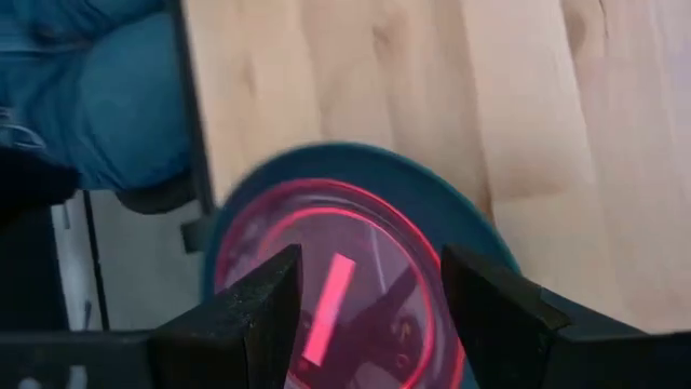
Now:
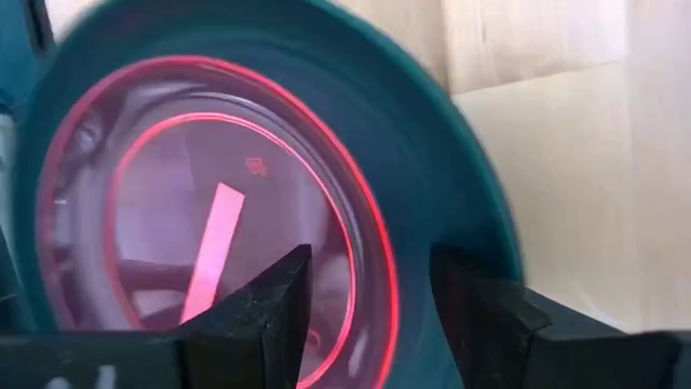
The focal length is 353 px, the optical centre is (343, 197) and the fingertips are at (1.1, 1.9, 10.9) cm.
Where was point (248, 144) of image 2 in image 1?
[353, 227]
